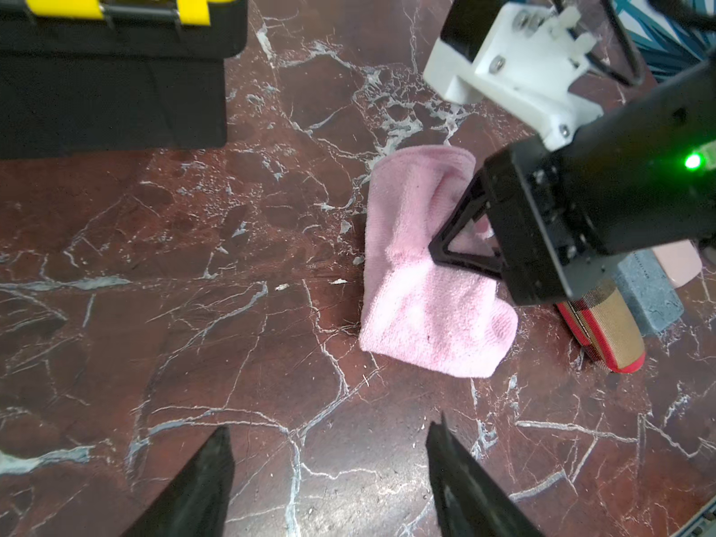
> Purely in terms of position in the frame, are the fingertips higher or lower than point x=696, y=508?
In the frame, the fingertips appear higher than point x=696, y=508.
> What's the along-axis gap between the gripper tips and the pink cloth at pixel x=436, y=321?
I'd say 0.126 meters.
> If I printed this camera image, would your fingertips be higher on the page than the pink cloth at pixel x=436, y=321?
No.
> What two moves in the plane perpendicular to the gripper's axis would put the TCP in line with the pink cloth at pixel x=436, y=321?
It's 0.082 meters right and 0.052 meters down.
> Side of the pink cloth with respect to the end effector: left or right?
Right, no doubt.
